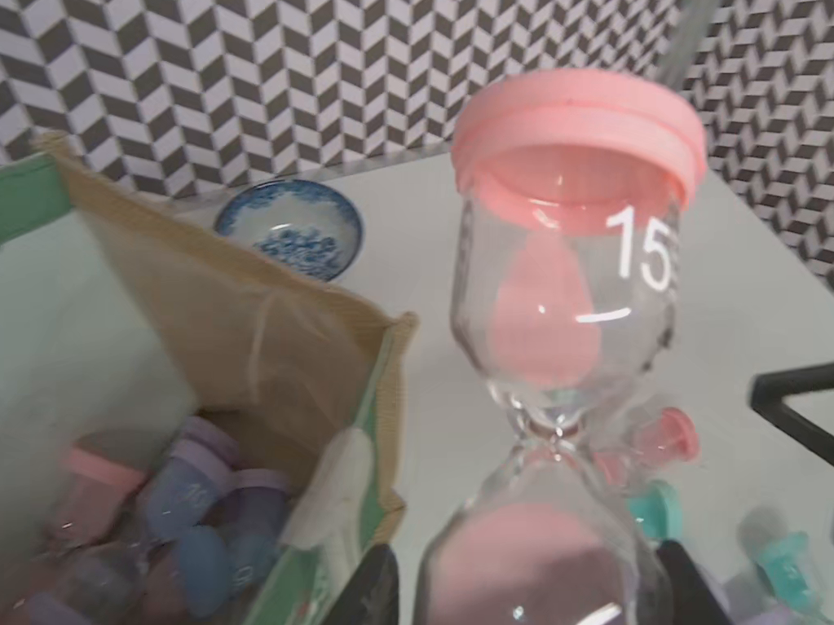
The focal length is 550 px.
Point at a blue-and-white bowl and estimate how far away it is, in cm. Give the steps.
Pixel: (293, 219)
Opposite edges: (239, 194), (358, 251)
Size in the image = √((358 − 239)² + (251 − 194)²) = 132 px
True size ≈ 12.5 cm
Depth = focal length × true size ÷ size in the image = 550 × 12.5 ÷ 132 = 52.1 cm
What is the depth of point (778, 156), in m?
0.71
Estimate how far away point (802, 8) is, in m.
0.64
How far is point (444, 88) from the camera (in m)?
0.66
